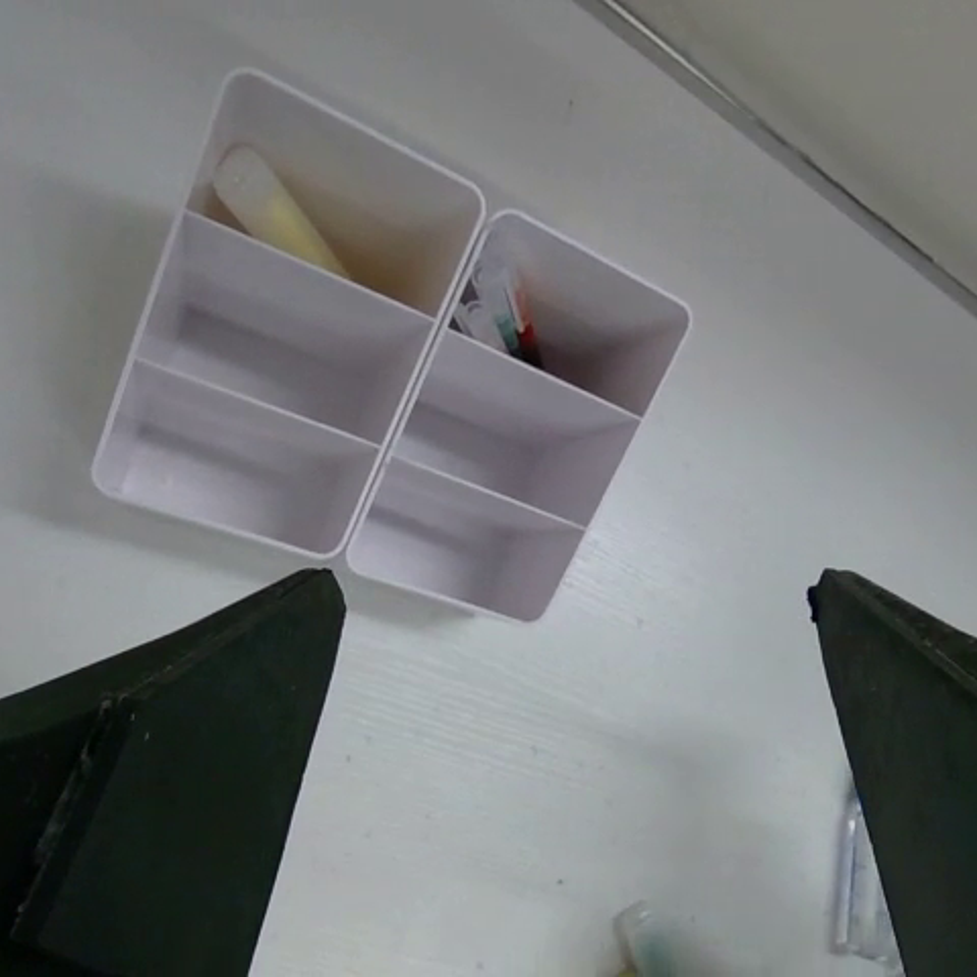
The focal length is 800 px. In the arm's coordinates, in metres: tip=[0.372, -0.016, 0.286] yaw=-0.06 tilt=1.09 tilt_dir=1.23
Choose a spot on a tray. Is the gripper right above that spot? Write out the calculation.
Tray: pixel (389, 347)
Where the gripper would land: (337, 601)
Gap right in the image ≈ 0.007 m
Gap up in the image ≈ 0.109 m
Image right, in the arm's axes = (cos(yaw), sin(yaw)) = (cos(-0.06), sin(-0.06)) = (0.998, -0.060)
Image up, in the arm's axes = (-sin(yaw), cos(yaw)) = (0.060, 0.998)
Move = gap right · image right + gap up · image up = 0.007 · (0.998, -0.060) + 0.109 · (0.060, 0.998) = (0.014, 0.108) m
New position = tip + move = (0.372, -0.016) + (0.014, 0.108) = (0.386, 0.092) m
Distance to move = √(0.014² + 0.108²) = 0.109 m
Lined up (within 0.02 m)? 0.109 ≥ 0.02, so no
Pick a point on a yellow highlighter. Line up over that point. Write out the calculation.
Yellow highlighter: pixel (277, 212)
Where the gripper would land: (337, 601)
Gap right in the image ≈ -0.043 m
Gap up in the image ≈ 0.151 m
Image right, in the arm's axes = (cos(yaw), sin(yaw)) = (cos(-0.06), sin(-0.06)) = (0.998, -0.060)
Image up, in the arm's axes = (-sin(yaw), cos(yaw)) = (0.060, 0.998)
Move = gap right · image right + gap up · image up = -0.043 · (0.998, -0.060) + 0.151 · (0.060, 0.998) = (-0.034, 0.153) m
New position = tip + move = (0.372, -0.016) + (-0.034, 0.153) = (0.338, 0.137) m
Distance to move = √((-0.034)² + 0.153²) = 0.157 m
Lined up already (within 0.02 m)? 0.157 ≥ 0.02, so no
